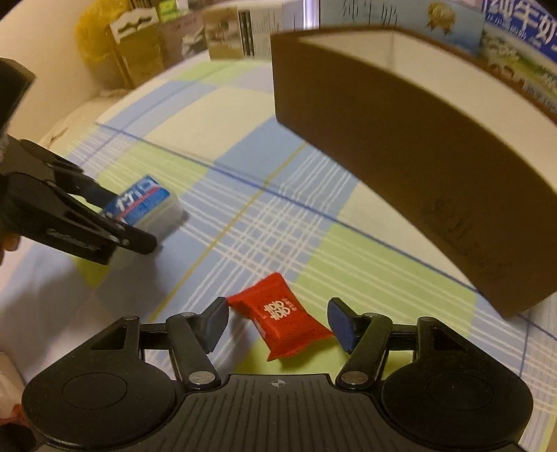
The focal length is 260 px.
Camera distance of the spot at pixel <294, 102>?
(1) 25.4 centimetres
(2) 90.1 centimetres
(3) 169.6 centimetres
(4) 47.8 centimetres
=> 1
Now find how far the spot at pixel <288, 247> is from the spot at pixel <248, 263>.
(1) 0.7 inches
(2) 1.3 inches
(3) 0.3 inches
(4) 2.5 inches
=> 2
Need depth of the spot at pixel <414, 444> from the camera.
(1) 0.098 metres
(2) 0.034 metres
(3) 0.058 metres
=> 2
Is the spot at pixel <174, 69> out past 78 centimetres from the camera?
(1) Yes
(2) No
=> 2
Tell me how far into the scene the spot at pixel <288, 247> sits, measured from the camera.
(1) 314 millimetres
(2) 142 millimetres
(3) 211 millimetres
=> 3
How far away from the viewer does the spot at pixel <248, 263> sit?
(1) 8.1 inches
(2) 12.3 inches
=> 1
